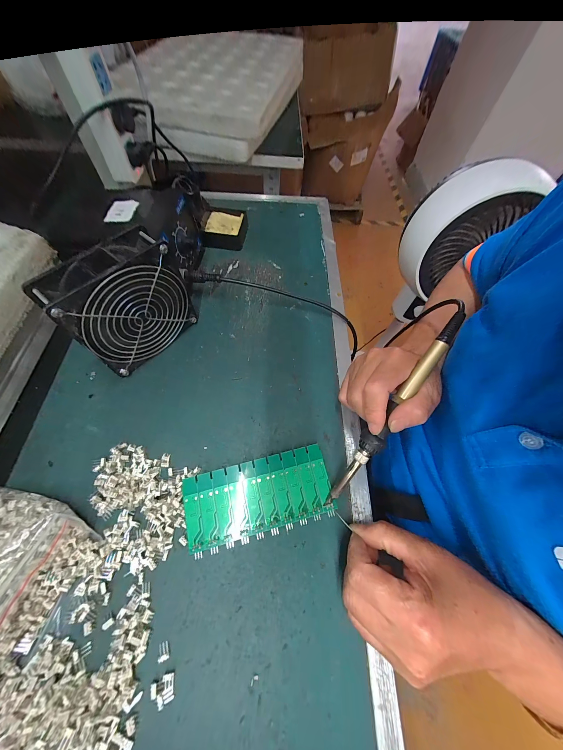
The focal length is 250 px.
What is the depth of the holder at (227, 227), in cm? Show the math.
Endpoints: (202, 230), (247, 230)
True size ~ 7.5 cm
Size in pixels = 247 - 202 = 45 px
Distance from the camera = focal length * true size / size in pixels = 250 * 7.5 / 45 = 41.7 cm
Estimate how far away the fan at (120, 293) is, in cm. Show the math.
Endpoints: (79, 253), (171, 344)
True size ~ 14.0 cm
Size in pixels = sqrt((171 - 79)**2 + (344 - 253)**2) = 129 px
Distance from the camera = focal length * true size / size in pixels = 250 * 14.0 / 129 = 27.1 cm
